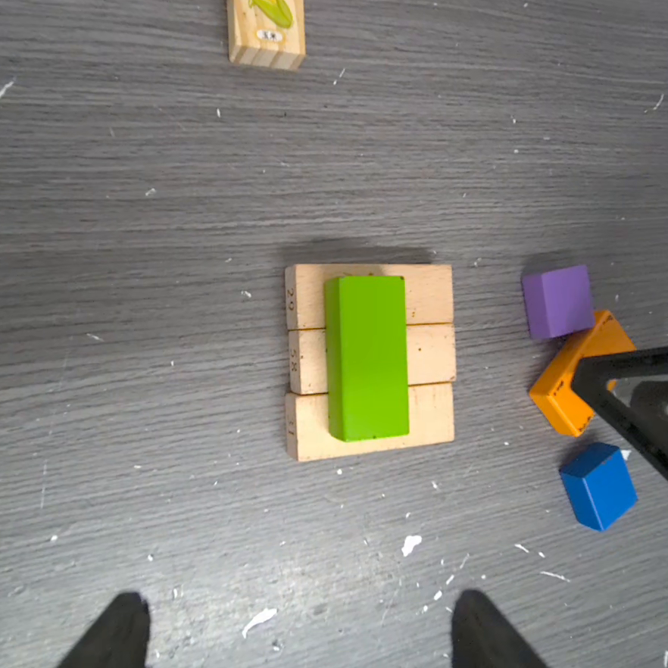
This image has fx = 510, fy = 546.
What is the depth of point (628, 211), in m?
0.284
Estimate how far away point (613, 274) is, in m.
0.280
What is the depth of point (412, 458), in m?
0.237
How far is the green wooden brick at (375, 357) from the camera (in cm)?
20.4
